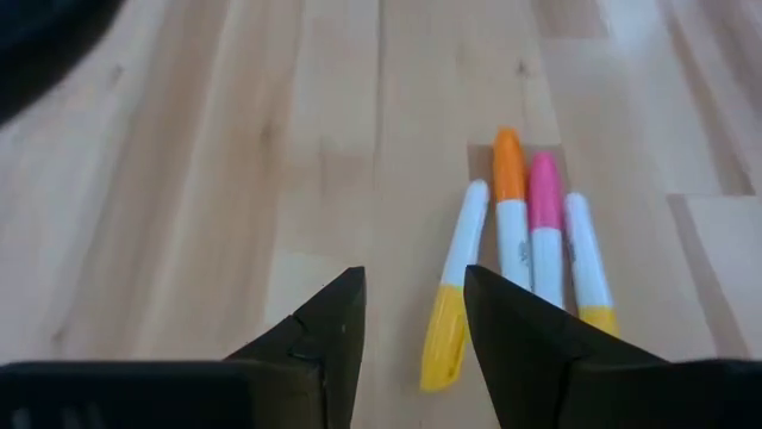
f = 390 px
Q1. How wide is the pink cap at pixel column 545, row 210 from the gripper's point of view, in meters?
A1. Approx. 0.013 m

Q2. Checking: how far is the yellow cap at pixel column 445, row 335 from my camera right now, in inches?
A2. Approx. 5.5 in

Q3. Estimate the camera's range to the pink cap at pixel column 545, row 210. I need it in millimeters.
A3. Approx. 160 mm

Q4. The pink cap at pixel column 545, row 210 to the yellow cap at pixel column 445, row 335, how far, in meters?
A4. Approx. 0.067 m

